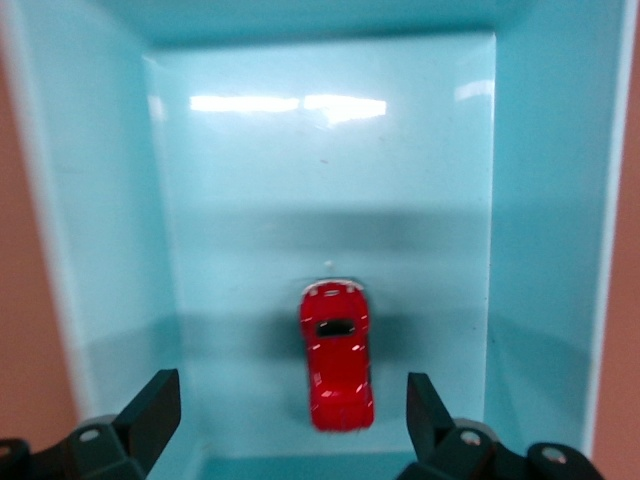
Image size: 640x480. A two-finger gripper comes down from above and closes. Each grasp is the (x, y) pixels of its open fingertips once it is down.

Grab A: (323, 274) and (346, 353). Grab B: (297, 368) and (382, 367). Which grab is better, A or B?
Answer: B

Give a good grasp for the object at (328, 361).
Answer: [[293, 350], [382, 346]]

